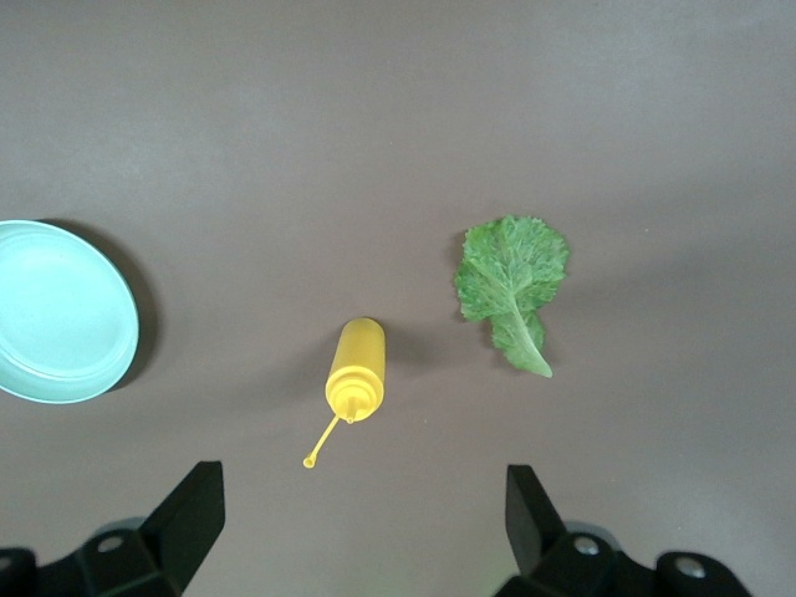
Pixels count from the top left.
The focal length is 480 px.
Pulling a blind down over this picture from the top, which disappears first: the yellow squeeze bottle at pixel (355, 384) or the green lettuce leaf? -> the green lettuce leaf
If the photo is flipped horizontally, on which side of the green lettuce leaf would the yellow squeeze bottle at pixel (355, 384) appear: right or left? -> right
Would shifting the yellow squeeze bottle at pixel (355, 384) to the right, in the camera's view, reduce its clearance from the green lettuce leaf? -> yes
